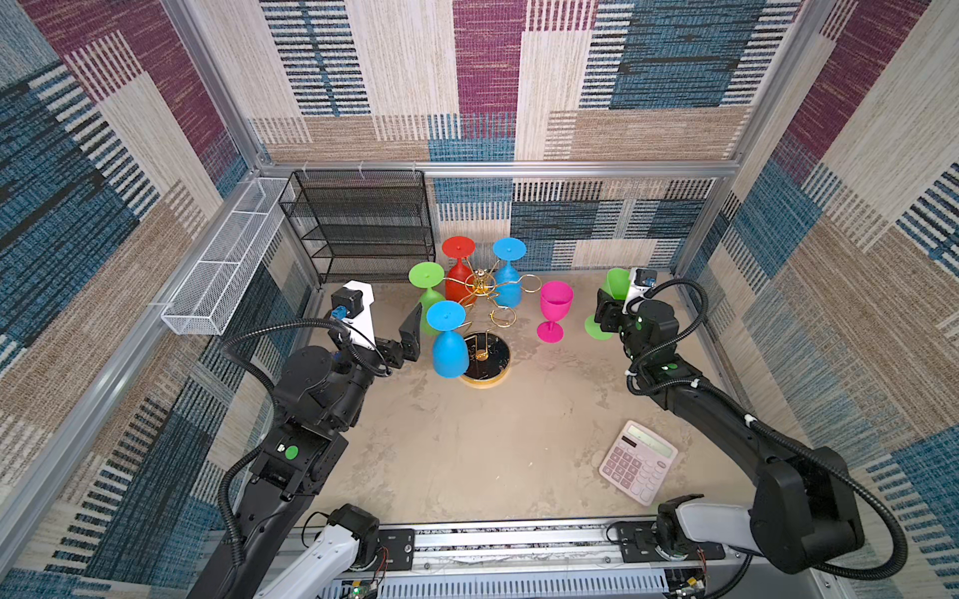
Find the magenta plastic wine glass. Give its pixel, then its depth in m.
(556, 298), 0.956 m
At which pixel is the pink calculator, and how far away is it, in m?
(637, 451), 0.845 m
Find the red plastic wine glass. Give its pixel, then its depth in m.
(459, 284), 0.797 m
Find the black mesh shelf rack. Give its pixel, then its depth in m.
(335, 216), 1.090 m
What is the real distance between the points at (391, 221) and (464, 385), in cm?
52.4
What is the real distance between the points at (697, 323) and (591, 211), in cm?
59.2
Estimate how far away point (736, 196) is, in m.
0.98
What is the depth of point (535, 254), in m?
1.22
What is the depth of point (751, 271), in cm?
93.7
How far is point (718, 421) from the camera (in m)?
0.52
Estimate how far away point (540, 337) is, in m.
1.07
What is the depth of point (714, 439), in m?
0.54
